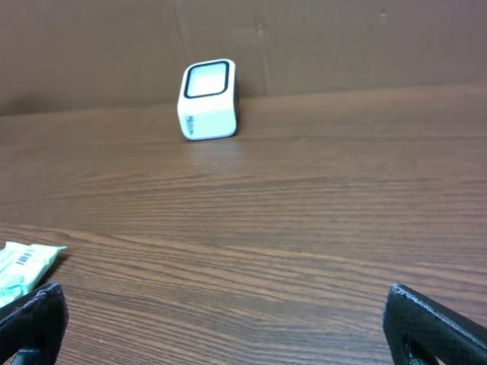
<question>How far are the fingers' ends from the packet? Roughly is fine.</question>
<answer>324 mm.</answer>
